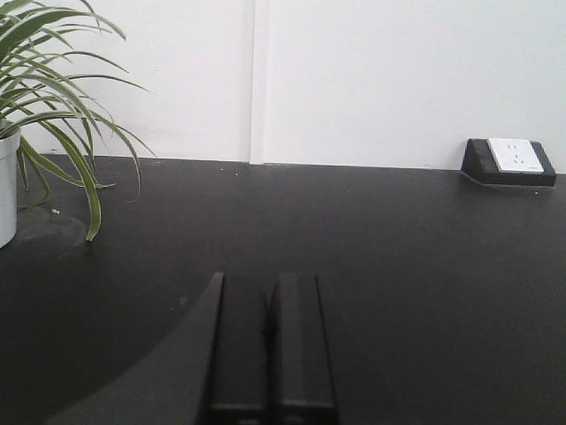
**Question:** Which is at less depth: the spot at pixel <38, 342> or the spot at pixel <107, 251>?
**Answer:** The spot at pixel <38, 342> is nearer the lens.

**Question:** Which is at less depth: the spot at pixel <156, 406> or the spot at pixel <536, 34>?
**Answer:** The spot at pixel <156, 406> is nearer the lens.

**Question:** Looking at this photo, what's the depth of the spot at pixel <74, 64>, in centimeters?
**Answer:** Estimated at 81.6 cm.

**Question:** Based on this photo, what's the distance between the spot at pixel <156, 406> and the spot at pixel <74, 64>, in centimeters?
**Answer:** It's about 87.1 cm.

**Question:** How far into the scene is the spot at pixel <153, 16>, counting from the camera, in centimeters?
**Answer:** I'd estimate 79.3 cm.

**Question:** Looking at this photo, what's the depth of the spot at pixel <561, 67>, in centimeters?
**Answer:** Roughly 85.6 cm from the viewpoint.

